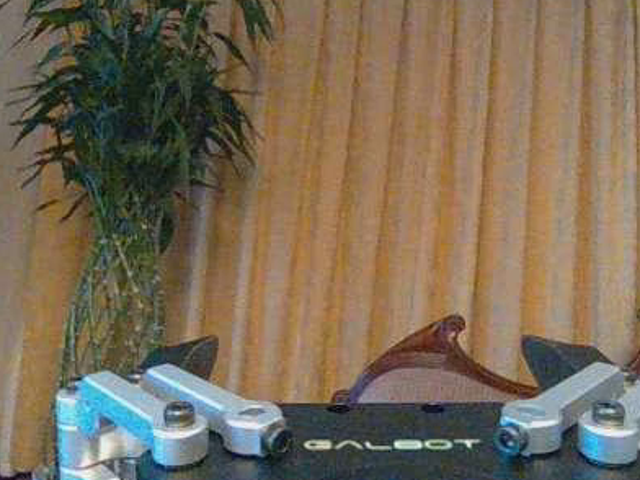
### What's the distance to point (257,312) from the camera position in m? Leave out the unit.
2.59

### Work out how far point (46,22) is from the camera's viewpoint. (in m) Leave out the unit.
2.10

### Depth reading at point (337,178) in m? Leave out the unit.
2.54

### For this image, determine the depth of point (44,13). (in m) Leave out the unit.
2.03

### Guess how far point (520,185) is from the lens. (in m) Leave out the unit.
2.39

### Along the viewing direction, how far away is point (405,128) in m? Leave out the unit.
2.50

